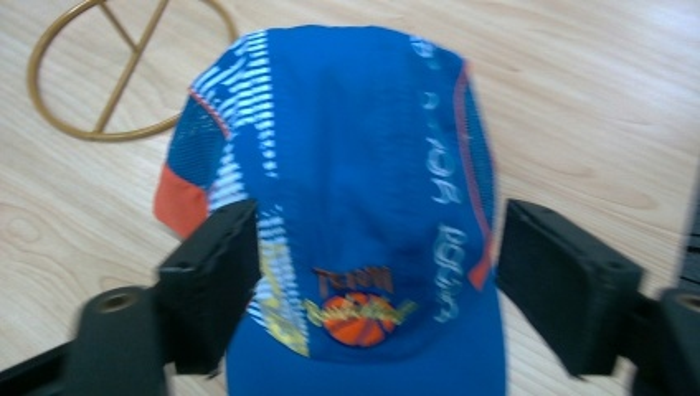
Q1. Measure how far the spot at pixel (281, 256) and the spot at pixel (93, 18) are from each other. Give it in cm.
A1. 29.9 centimetres

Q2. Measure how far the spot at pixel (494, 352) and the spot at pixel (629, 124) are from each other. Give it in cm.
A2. 19.5 centimetres

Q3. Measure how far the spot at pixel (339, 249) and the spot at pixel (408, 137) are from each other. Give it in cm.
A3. 5.1 centimetres

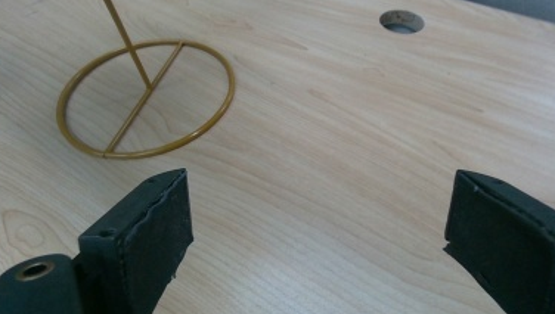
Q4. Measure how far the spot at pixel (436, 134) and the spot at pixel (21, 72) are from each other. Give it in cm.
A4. 39.8 centimetres

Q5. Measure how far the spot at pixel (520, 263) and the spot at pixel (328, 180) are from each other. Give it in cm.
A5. 17.1 centimetres

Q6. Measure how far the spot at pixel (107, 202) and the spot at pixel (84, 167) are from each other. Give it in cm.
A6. 4.2 centimetres

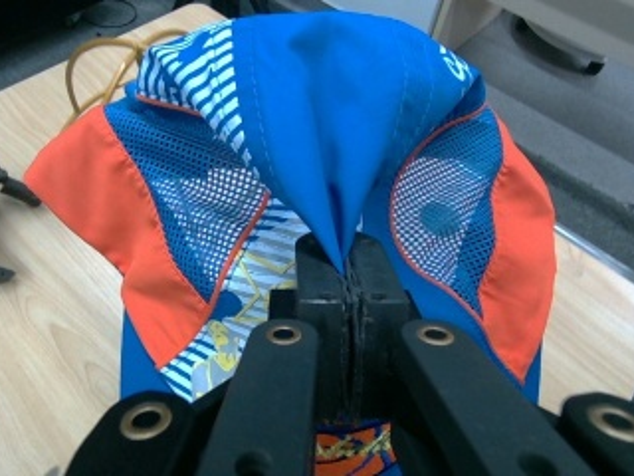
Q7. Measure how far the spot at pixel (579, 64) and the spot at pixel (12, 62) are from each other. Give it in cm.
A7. 213.1 centimetres

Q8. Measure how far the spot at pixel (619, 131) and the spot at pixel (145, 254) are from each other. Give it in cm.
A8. 184.0 centimetres

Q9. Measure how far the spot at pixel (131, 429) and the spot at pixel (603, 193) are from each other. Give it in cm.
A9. 162.7 centimetres

